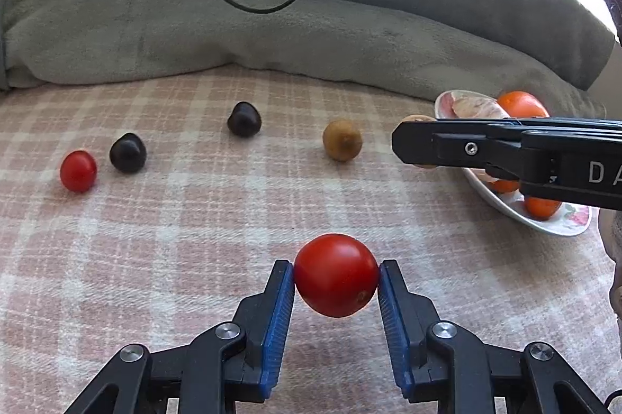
Would you say the pink plaid cloth at column 130, row 257 or the red tomato at column 336, row 275 is farther from the camera?
[1] the pink plaid cloth [2] the red tomato
[1]
Set the gripper width for the red tomato at column 336, row 275: how wide is it?
[1] 1.8 centimeters [2] 1.1 centimeters [3] 3.0 centimeters
[3]
